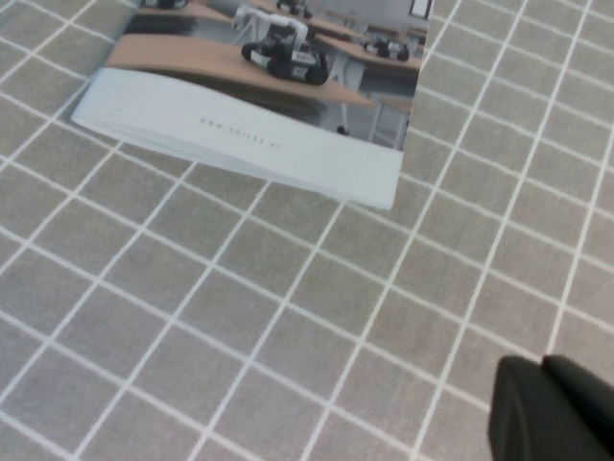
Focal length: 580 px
[request] For this image, determine the depth of the point at <406, 63>. (in metres) A rough figure will do.
[reply] 0.43 m
[request] how far away is the book at <259, 86> from the camera in this shot
(in metres) A rough figure will do.
[reply] 0.39 m
[request] From the camera, how far is the point at <487, 351>? (in metres) A rough figure will do.
[reply] 0.33 m
[request] the camera and the point at <473, 269> less than 0.2 m apart? (yes/no)
[reply] No
[request] Can you tell how far the point at <349, 276> is from the camera? (in metres) A rough figure will do.
[reply] 0.34 m
[request] What's the depth of the point at <299, 443> in this frame? (in metres) A rough figure will do.
[reply] 0.29 m
